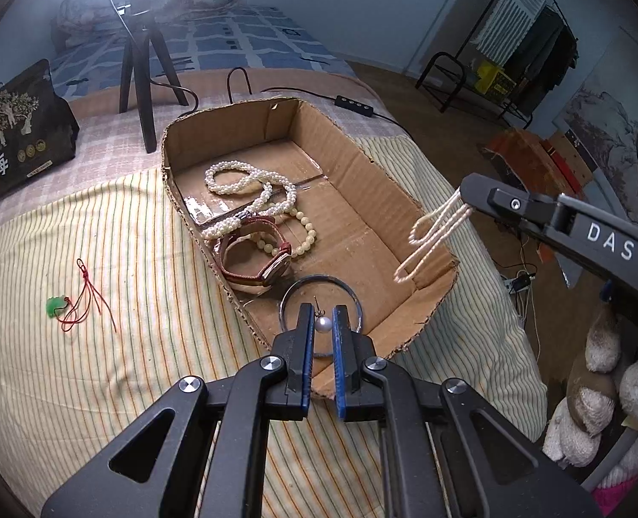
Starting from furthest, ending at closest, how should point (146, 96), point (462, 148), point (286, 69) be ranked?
point (462, 148) > point (286, 69) > point (146, 96)

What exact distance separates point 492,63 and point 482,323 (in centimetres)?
211.2

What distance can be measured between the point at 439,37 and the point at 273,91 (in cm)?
200.6

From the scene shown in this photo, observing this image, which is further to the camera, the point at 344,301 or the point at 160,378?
the point at 344,301

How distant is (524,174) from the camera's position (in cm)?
111.3

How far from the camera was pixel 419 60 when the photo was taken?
1.53 meters

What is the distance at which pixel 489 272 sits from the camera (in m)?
0.31

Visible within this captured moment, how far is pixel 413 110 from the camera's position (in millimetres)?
1305

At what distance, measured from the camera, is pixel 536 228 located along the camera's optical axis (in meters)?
0.10

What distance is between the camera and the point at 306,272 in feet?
0.75

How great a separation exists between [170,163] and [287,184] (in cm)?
12.4

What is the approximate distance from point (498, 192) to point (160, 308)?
244 millimetres

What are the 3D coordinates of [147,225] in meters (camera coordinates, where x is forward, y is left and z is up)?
(0.207, 0.161, 0.029)

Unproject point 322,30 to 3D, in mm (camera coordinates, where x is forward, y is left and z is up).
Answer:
(1181, -17, 1430)

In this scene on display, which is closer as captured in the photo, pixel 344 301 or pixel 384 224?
pixel 344 301

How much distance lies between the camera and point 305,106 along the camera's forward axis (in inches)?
10.46

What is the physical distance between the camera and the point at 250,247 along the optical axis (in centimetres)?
22.6

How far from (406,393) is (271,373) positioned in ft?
0.13

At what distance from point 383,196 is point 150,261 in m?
0.23

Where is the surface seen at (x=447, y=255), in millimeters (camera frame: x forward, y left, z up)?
(215, -115, 2)

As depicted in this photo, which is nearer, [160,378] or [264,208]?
[160,378]

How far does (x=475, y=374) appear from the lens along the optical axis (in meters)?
0.23

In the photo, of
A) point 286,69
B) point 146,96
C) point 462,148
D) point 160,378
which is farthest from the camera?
point 462,148
